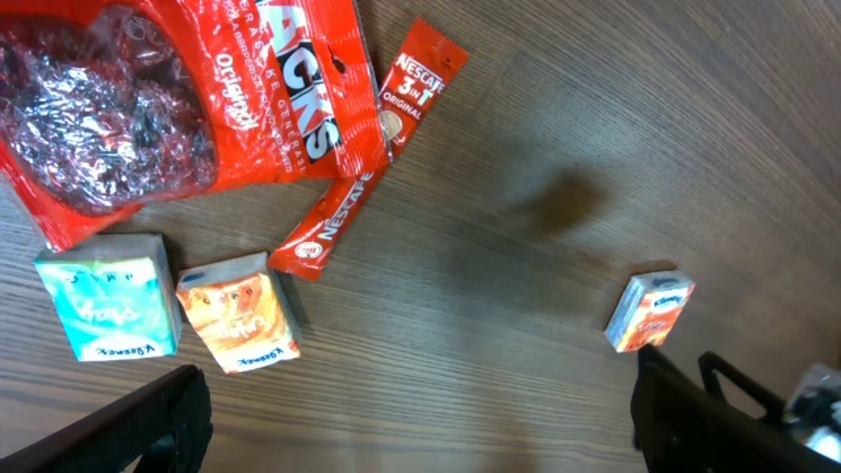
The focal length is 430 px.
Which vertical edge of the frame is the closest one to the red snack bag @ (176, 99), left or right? left
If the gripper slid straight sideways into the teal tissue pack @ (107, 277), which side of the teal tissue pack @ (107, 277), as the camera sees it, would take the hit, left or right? right
